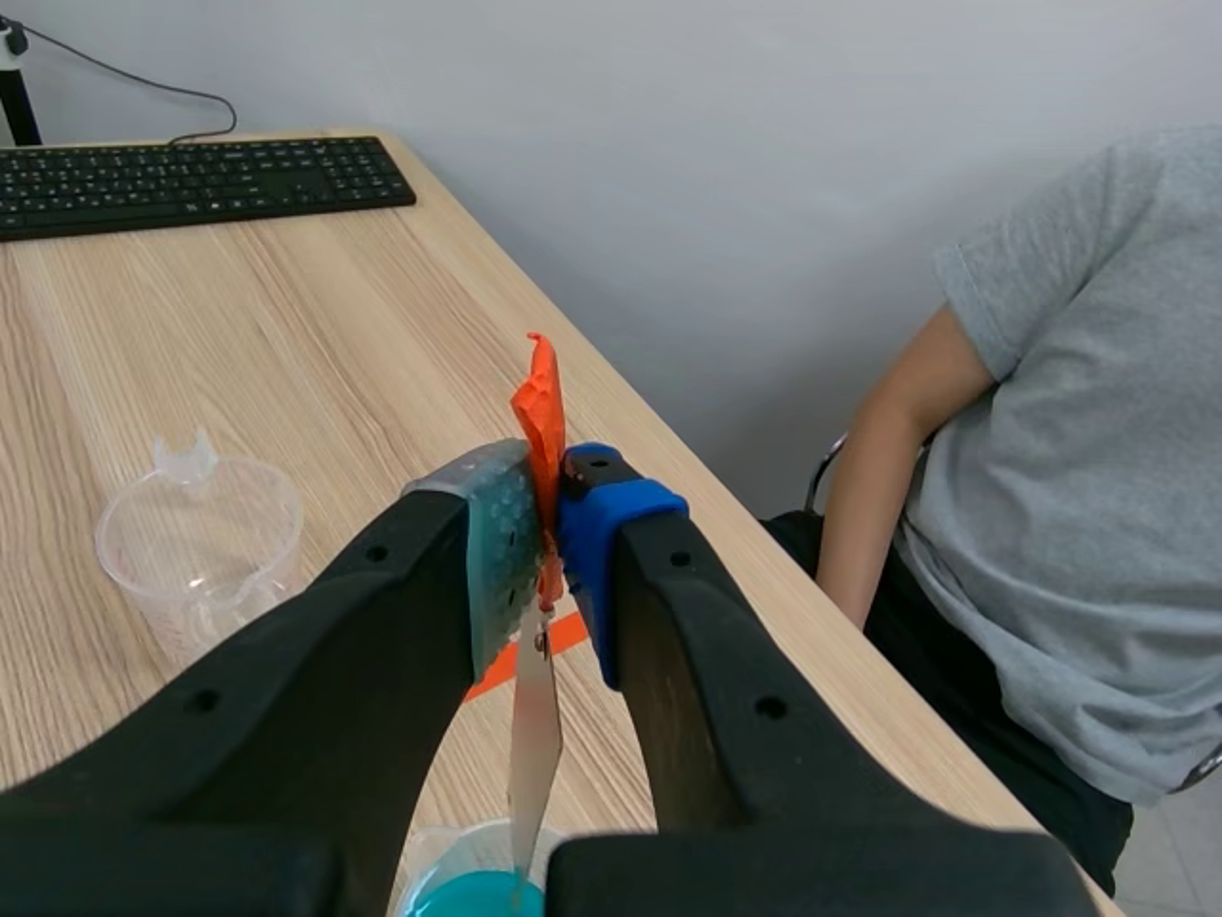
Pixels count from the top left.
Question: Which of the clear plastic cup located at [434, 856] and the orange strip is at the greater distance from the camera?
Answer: orange strip

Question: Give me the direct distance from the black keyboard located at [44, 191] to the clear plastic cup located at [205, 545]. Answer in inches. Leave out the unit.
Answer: 15.5

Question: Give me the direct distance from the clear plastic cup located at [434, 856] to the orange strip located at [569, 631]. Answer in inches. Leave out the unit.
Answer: 6.0

